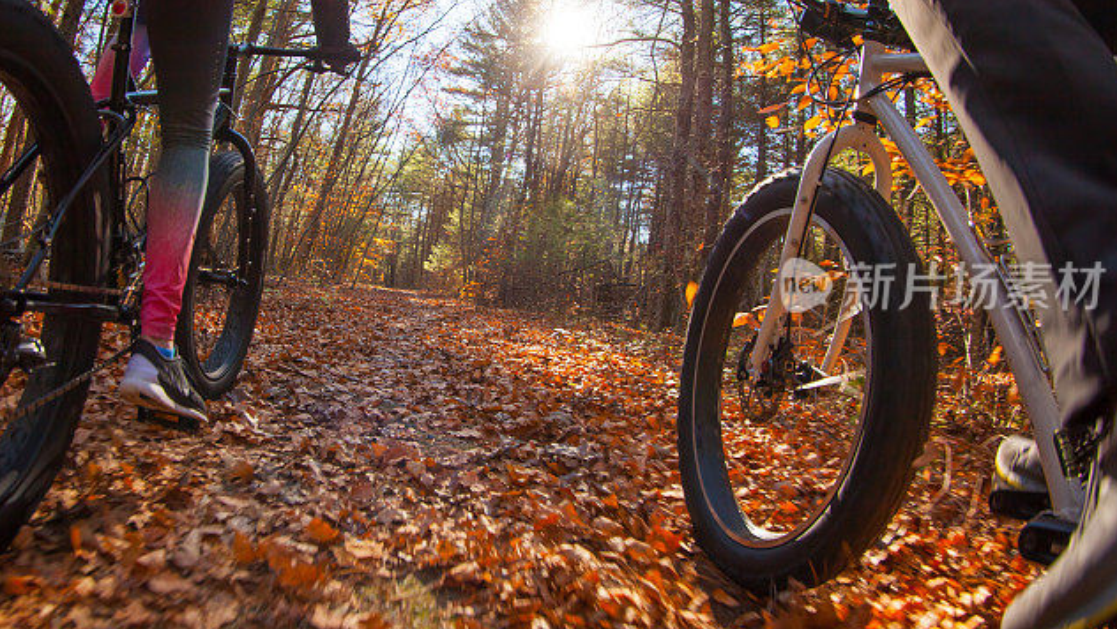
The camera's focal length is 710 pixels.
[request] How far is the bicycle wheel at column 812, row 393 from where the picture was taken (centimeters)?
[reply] 138 centimetres
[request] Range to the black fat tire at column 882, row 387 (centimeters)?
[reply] 97 centimetres
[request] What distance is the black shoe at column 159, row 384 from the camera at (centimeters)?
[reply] 124 centimetres
